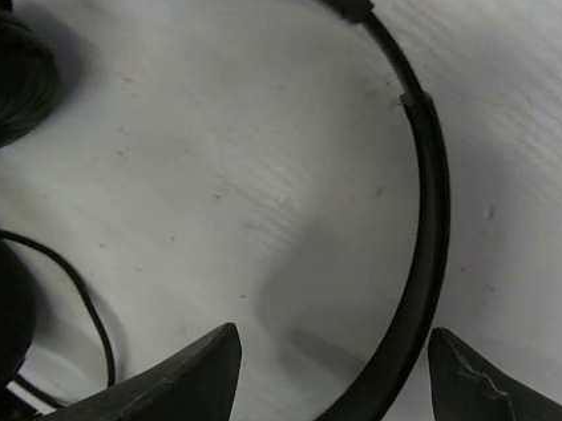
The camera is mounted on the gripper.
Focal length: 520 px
In camera coordinates, the headband near x=421, y=247 has a depth of 14.5 cm.
To center on the headband near x=421, y=247, the arm must translate right.
